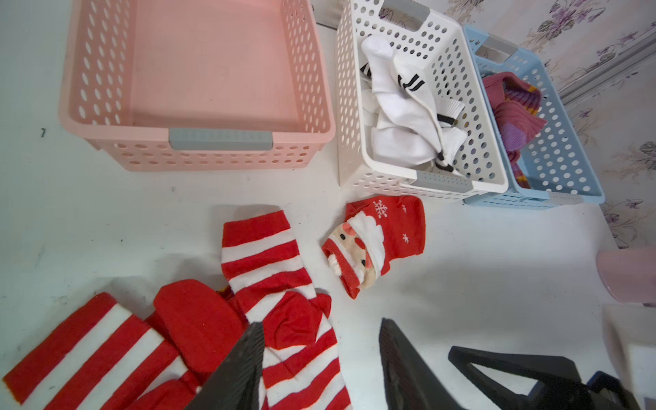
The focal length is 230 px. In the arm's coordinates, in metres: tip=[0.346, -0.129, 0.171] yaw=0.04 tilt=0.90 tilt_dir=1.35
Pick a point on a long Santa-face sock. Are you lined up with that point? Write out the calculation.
Long Santa-face sock: pixel (270, 281)
Spot straight below the gripper: (280, 316)
Gap right in the image ~ -0.011 m
Gap up in the image ~ 0.029 m
Image right, in the arm's axes = (cos(yaw), sin(yaw)) = (cos(0.04), sin(0.04)) = (0.999, 0.040)
Image up, in the arm's axes = (-sin(yaw), cos(yaw)) = (-0.040, 0.999)
Move = gap right * image right + gap up * image up = -0.011 * (0.999, 0.040) + 0.029 * (-0.040, 0.999) = (-0.012, 0.029) m
Goal = tip + move = (0.346, -0.129) + (-0.012, 0.029) = (0.334, -0.100) m
Length of the move = sqrt((-0.012)**2 + 0.029**2) = 0.031 m
Lined up (within 0.02 m)? 0.031 >= 0.02, so no
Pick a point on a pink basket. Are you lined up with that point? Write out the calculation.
Pink basket: pixel (203, 67)
Spot straight below the gripper: (280, 316)
Gap right in the image ~ -0.115 m
Gap up in the image ~ 0.276 m
Image right, in the arm's axes = (cos(yaw), sin(yaw)) = (cos(0.04), sin(0.04)) = (0.999, 0.040)
Image up, in the arm's axes = (-sin(yaw), cos(yaw)) = (-0.040, 0.999)
Move = gap right * image right + gap up * image up = -0.115 * (0.999, 0.040) + 0.276 * (-0.040, 0.999) = (-0.126, 0.271) m
Goal = tip + move = (0.346, -0.129) + (-0.126, 0.271) = (0.220, 0.142) m
Length of the move = sqrt((-0.126)**2 + 0.271**2) = 0.299 m
Lined up (within 0.02 m)? 0.299 >= 0.02, so no
